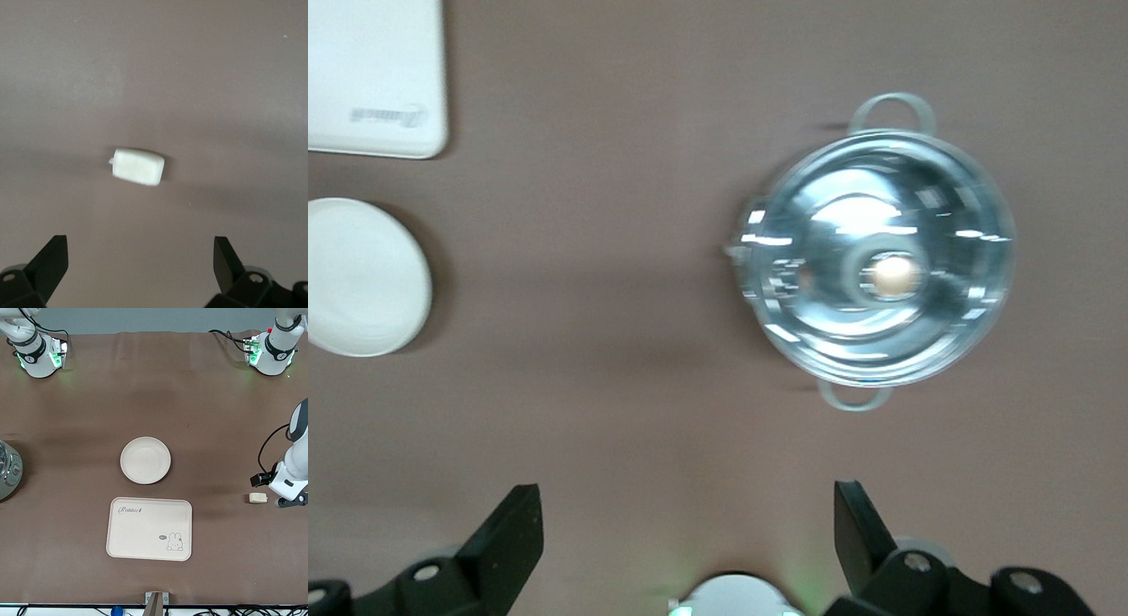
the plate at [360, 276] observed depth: 627 millimeters
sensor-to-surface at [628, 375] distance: 637 millimeters
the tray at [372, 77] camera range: 570 millimeters
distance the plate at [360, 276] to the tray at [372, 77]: 240 millimeters
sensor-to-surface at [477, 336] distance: 639 millimeters
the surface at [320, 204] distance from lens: 595 millimeters
